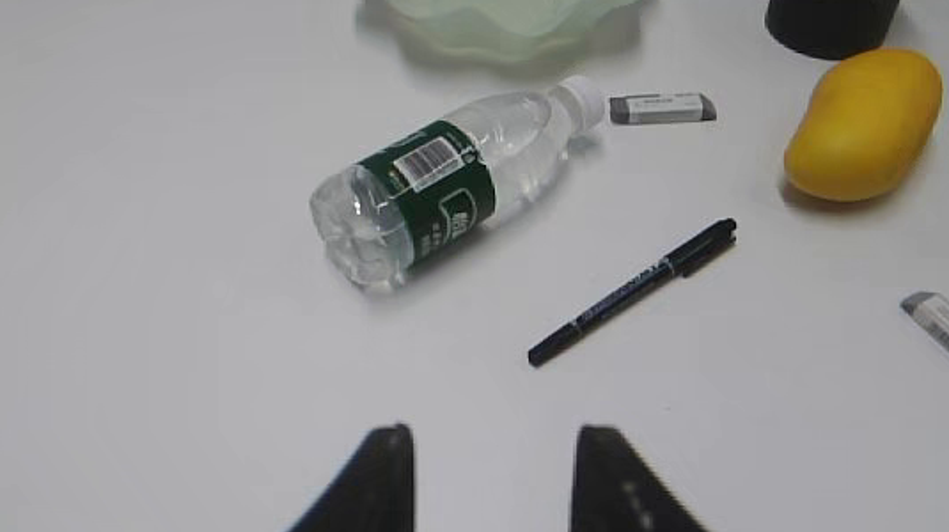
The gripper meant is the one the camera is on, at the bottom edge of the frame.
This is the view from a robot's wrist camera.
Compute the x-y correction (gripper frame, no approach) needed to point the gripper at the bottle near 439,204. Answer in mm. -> Left: 21mm and down: 53mm
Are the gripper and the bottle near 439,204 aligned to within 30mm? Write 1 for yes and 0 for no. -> 0
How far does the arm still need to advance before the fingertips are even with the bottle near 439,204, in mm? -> Around 302mm
